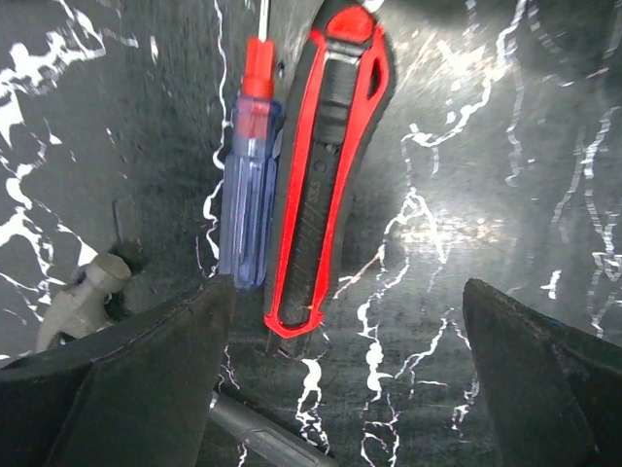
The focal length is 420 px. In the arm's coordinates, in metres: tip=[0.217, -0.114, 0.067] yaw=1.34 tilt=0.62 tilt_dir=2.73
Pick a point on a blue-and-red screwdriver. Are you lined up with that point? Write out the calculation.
Blue-and-red screwdriver: pixel (250, 169)
Going straight down, the gripper lands at: (336, 254)
Gap right in the picture ~ -0.036 m
Gap up in the picture ~ 0.038 m
Picture right, in the arm's axes = (cos(yaw), sin(yaw)) = (cos(1.34), sin(1.34)) = (0.229, 0.973)
Picture up, in the arm's axes = (-sin(yaw), cos(yaw)) = (-0.973, 0.229)
Move = gap right * picture right + gap up * picture up = -0.036 * (0.229, 0.973) + 0.038 * (-0.973, 0.229) = (-0.045, -0.026) m
Target = tip + move = (0.217, -0.114) + (-0.045, -0.026) = (0.172, -0.140) m
Length of the move = sqrt((-0.045)**2 + (-0.026)**2) = 0.052 m
Lined up (within 0.02 m)? 0.052 >= 0.02, so no
